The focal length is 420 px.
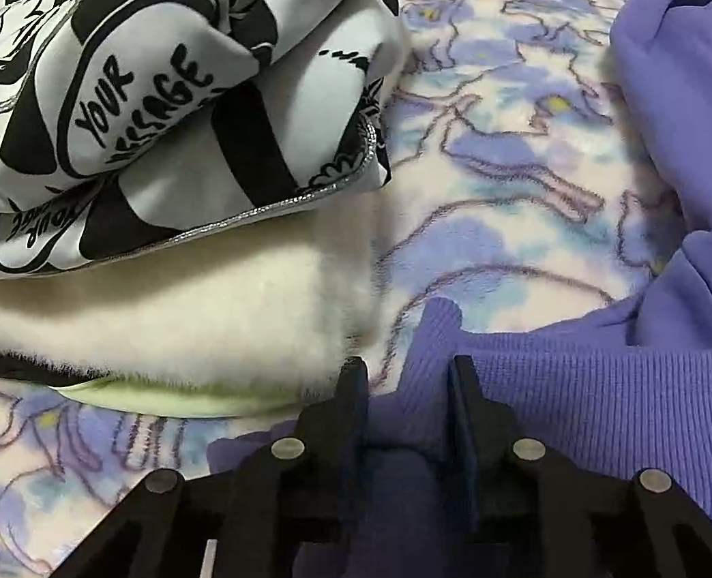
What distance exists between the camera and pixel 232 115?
75 millimetres

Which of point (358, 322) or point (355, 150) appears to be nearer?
point (355, 150)

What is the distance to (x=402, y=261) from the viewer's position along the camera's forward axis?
167 millimetres

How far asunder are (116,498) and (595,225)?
22.4 cm

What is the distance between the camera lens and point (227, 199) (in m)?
0.087

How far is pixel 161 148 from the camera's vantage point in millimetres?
77

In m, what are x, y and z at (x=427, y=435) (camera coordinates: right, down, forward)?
(0.020, 0.043, 0.116)

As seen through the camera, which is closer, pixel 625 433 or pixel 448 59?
pixel 625 433

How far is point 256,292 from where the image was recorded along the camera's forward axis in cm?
10.5

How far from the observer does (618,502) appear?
6.2cm

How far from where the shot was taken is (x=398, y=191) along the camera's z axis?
187mm

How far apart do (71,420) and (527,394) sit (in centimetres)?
19.0

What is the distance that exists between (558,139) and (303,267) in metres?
0.153

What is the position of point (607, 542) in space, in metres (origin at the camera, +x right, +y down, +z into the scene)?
(0.047, 0.051, 0.060)

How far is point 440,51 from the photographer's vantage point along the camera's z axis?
0.247 m

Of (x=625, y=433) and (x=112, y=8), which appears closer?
(x=112, y=8)

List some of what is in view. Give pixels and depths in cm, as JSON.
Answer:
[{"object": "flowered blanket", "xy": [506, 158], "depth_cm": 18.3}]

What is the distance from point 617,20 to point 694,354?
216mm
